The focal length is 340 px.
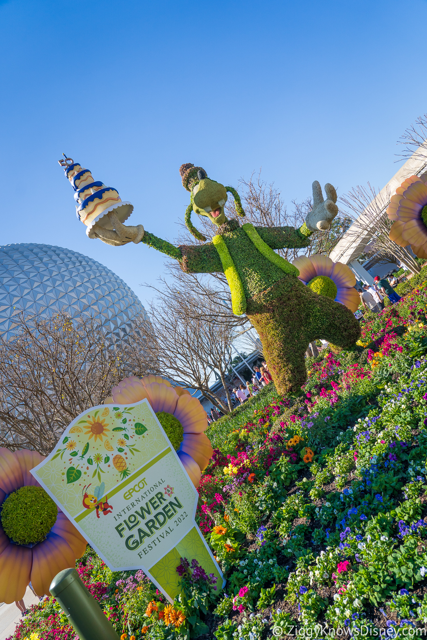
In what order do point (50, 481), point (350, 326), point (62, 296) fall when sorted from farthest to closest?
point (62, 296) → point (350, 326) → point (50, 481)

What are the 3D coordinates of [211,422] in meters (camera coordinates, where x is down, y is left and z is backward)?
(3.98, 0.08, -13.23)

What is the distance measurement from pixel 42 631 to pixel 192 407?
4.76 metres

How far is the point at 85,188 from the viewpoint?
4.25 meters

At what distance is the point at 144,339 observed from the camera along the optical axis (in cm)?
1156

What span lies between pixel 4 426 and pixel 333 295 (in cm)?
803

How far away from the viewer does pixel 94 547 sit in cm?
283

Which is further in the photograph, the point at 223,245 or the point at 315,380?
the point at 315,380

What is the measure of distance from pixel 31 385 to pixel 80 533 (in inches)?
236

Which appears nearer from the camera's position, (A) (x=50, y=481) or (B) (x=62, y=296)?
(A) (x=50, y=481)

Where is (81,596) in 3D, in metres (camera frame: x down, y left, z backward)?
(2.06, 0.98, -2.54)

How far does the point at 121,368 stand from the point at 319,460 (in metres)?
8.29

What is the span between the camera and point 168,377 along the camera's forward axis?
11.4m

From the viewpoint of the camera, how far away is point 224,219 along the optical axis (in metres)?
5.19

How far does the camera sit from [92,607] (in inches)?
102

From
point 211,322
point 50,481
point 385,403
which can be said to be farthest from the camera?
point 211,322

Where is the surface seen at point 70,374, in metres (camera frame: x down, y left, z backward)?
(1.33, 3.49, -8.33)

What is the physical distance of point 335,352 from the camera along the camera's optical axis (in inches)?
218

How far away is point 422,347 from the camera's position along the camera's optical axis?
466 centimetres

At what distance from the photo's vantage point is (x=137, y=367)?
1148 centimetres

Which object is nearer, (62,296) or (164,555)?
(164,555)

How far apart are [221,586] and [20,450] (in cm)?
232

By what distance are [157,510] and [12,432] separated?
7935mm
